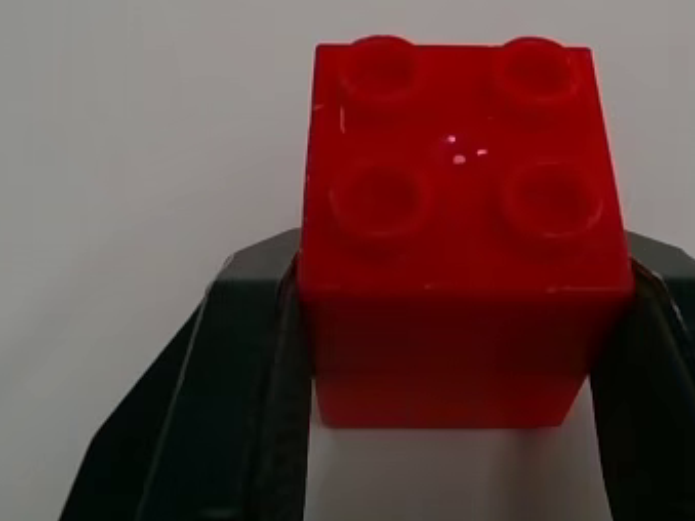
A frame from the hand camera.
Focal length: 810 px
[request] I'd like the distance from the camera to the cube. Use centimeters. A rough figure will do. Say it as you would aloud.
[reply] Seven centimetres
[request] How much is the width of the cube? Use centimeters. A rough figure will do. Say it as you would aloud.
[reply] Three centimetres
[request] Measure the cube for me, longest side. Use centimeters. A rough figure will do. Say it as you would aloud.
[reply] Four centimetres
